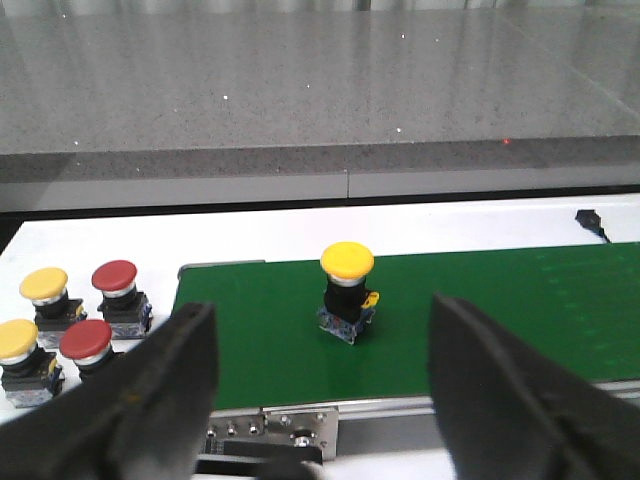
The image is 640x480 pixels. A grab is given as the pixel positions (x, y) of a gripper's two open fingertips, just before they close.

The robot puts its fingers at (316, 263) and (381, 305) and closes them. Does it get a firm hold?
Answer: Yes

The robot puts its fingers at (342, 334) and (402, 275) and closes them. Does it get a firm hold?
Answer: No

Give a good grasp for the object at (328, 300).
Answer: [[307, 283], [385, 289]]

